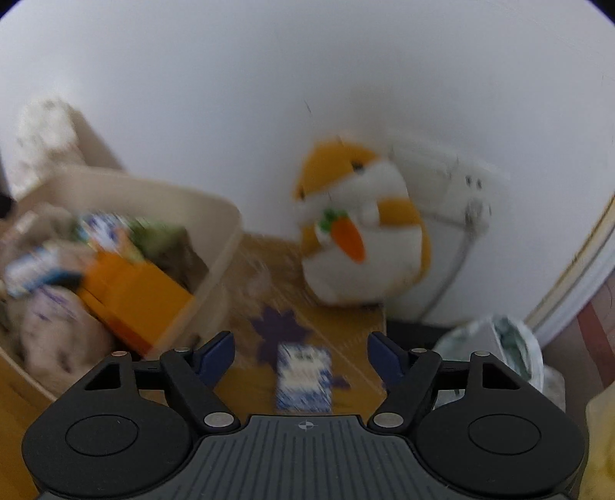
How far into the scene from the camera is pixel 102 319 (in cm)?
14.3

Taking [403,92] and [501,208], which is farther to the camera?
[501,208]

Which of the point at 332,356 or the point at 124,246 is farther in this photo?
the point at 332,356

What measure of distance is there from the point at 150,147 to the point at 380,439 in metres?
0.395

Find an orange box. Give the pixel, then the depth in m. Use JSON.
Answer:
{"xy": [134, 296], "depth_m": 0.157}

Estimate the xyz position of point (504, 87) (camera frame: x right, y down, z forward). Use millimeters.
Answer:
(213, -197, 206)

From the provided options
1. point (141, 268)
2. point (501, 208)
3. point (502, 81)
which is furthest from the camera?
point (501, 208)

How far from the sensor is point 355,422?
59 mm

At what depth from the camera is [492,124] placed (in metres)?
0.239

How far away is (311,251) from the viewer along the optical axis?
0.907ft

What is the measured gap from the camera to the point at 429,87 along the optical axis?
9.10 inches

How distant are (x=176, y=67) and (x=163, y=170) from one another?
0.465 ft

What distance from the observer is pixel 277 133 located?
29.2 centimetres

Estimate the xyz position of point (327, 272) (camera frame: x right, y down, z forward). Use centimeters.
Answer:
(2.1, 0.1, 27.6)

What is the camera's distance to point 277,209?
35.9cm

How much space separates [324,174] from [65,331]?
0.784ft

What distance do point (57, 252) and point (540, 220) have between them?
527 mm

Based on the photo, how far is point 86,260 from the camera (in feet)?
0.506
